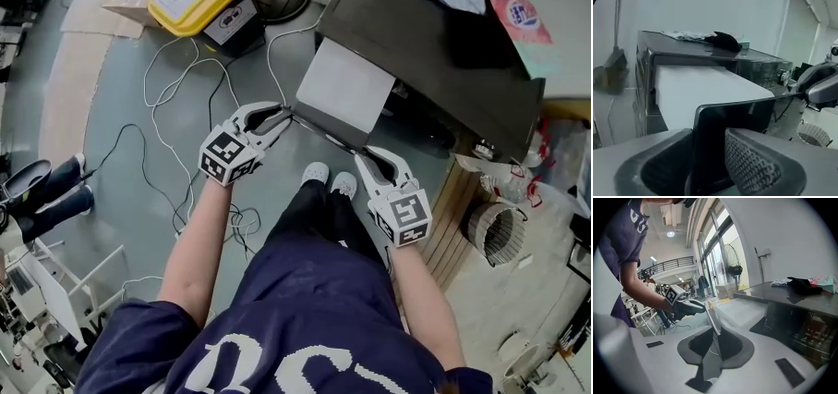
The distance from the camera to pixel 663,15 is 76.3 cm.
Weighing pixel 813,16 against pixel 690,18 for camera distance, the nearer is pixel 690,18.
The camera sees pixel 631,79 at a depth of 78.2 cm.
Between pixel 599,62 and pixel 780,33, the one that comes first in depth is pixel 599,62.
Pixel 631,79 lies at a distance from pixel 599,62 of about 23.5 cm.
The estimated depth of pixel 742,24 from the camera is 128.8 cm.
